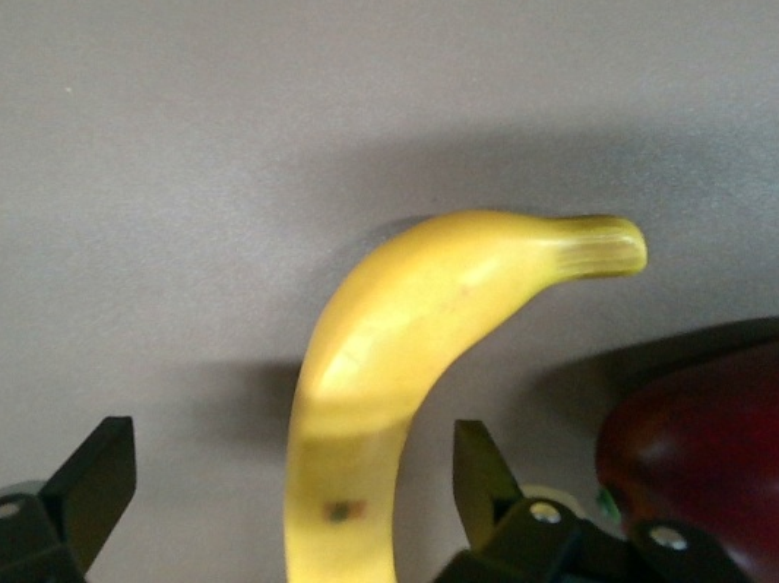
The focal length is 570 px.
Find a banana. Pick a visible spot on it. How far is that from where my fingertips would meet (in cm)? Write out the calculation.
Where the fingertips would meet: pixel (293, 452), depth ≈ 16.4 cm
Banana: pixel (433, 290), depth ≈ 15.2 cm
Ahead = object depth − fingertip depth = 15.2 − 16.4 = -1.2 cm
Right of the fingertips ≈ 3.8 cm
Down from the fingertips ≈ -4.9 cm
Distance = √(ahead² + right² + down²) = √((-1.2)² + 3.8² + (-4.9)²) = 6.3 cm
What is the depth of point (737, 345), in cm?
17.0
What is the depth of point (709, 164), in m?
0.168
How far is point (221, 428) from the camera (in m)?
0.193
